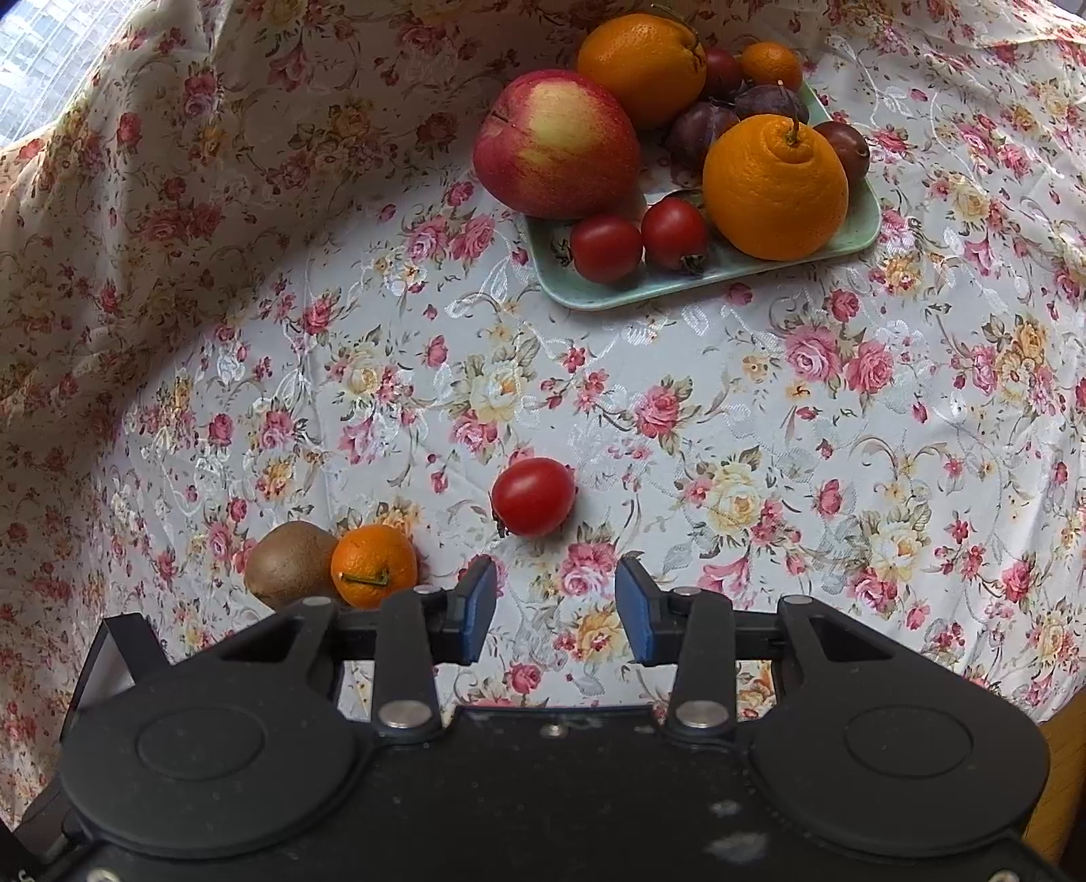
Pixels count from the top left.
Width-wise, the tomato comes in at 4 cm.
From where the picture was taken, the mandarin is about 22 cm away.
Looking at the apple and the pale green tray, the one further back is the pale green tray.
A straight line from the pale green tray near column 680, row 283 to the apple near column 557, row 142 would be 9 cm long.
